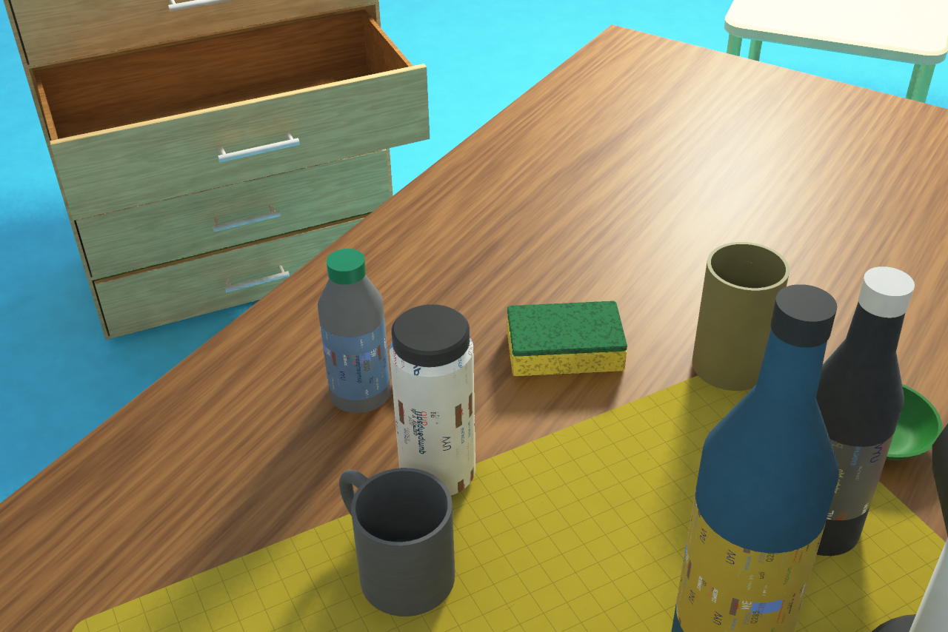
Question: The mug at x=401, y=518 is how far from the camera (inches)?
Answer: It's about 31.4 inches away.

Question: From the camera's point of view, is the bottle at x=353, y=335 or pixel x=695, y=280 farther away?
Answer: Pixel x=695, y=280 is more distant.

Question: How far does the camera sit from pixel x=730, y=554 (inches)?
Answer: 24.7 inches, roughly.

Question: what is distance between pixel x=876, y=483 and the bottle at x=353, y=335
In inches, please.
Answer: ~15.9 inches

Question: Give me the depth of the sponge at x=566, y=338. In inches, please.
Answer: About 37.3 inches.

Question: Give me the depth of pixel x=876, y=483. In inches, please.
Answer: That's 30.1 inches.

Question: Quick sanity check: pixel x=569, y=448 more than 20 inches out from the camera? Write 1 for yes and 0 for no.
Answer: 1

